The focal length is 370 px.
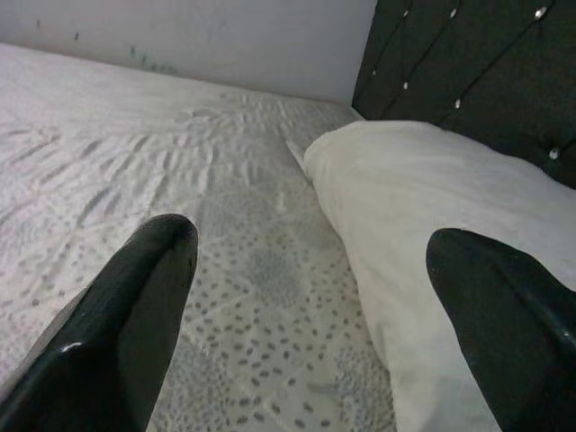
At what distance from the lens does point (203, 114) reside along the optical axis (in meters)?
0.974

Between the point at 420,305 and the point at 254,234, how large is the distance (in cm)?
27.6

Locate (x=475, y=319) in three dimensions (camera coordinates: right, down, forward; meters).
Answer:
(0.040, 0.023, 0.080)

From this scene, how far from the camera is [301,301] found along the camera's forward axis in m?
0.417

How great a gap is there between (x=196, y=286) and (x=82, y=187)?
0.264 m

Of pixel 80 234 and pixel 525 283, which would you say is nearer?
pixel 525 283

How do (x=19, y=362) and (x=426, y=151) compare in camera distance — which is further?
(x=426, y=151)

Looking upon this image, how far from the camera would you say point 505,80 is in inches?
26.87

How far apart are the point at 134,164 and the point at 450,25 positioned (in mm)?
769

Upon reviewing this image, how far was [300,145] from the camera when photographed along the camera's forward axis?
36.28 inches

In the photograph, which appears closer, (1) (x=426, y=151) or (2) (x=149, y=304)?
(2) (x=149, y=304)

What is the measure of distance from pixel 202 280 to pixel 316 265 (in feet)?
0.513

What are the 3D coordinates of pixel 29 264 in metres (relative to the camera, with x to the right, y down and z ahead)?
(-0.269, 0.051, 0.372)

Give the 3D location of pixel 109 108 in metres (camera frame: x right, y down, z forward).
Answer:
(-0.434, -0.251, 0.864)

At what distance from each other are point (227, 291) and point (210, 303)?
0.090 ft

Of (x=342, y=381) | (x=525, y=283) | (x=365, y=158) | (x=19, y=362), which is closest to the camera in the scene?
(x=525, y=283)

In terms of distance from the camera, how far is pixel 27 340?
11.70 inches

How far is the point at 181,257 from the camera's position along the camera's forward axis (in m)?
0.088

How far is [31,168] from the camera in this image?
0.544 meters

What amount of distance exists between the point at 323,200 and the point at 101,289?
53.8 cm

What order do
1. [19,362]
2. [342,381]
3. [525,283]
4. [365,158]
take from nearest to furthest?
[525,283] < [19,362] < [342,381] < [365,158]

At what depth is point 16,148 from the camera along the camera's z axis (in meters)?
0.591

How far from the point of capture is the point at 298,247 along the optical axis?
20.28 inches
